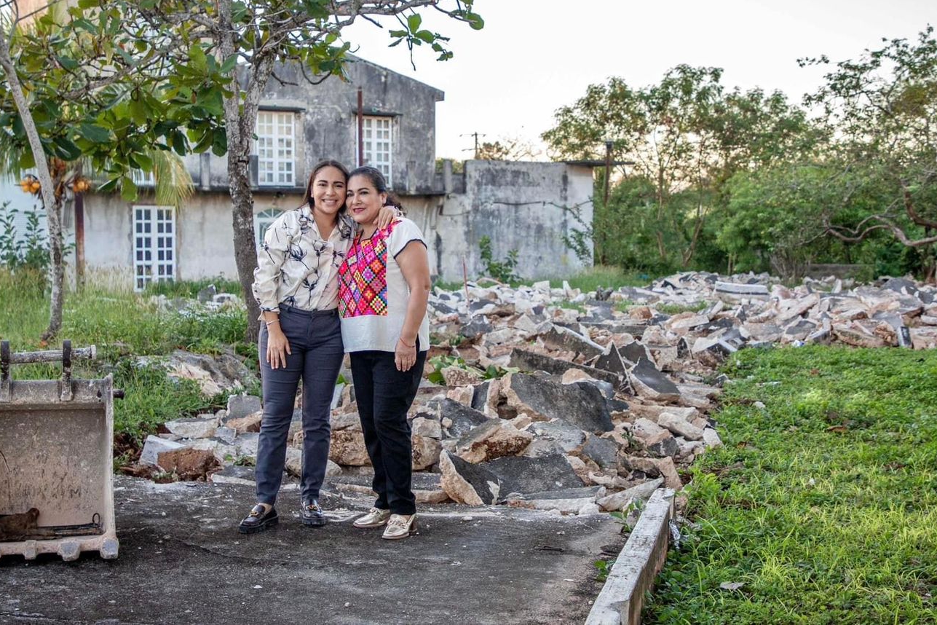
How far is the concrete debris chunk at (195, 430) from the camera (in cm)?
732.4
